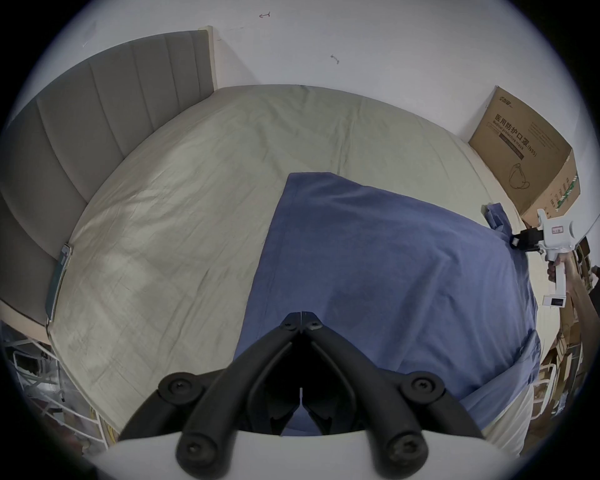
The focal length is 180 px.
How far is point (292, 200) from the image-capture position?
0.733ft

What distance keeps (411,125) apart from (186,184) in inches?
28.92

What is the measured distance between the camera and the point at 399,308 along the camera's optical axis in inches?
6.44

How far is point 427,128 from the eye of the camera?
1.724 ft

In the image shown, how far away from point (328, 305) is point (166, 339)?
16.8 centimetres

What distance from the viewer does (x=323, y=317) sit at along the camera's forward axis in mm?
155

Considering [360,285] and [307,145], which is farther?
[307,145]

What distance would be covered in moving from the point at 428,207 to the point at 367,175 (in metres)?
0.12

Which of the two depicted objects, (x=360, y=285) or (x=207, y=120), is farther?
(x=207, y=120)

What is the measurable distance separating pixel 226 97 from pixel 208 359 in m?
0.79

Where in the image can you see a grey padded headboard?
(97, 131)

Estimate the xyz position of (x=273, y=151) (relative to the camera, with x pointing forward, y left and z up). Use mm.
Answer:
(284, 47, 157)

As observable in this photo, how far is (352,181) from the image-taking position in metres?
0.26

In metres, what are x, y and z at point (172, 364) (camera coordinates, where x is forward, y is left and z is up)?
(0.113, 0.122, -0.119)

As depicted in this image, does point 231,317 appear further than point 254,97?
No

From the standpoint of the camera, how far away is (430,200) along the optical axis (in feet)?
0.86

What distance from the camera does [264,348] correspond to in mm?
70

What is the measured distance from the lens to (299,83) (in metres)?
0.64
